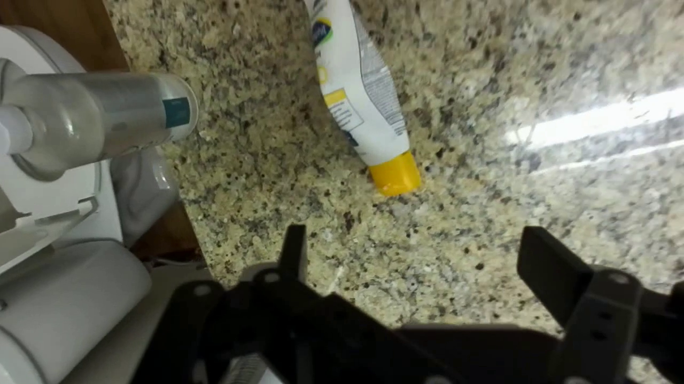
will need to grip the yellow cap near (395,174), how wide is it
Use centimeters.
3.3 cm
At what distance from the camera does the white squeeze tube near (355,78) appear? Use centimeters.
26.7 cm
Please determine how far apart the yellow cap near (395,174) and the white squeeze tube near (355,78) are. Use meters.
0.072 m
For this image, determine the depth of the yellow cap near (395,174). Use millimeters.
279 mm
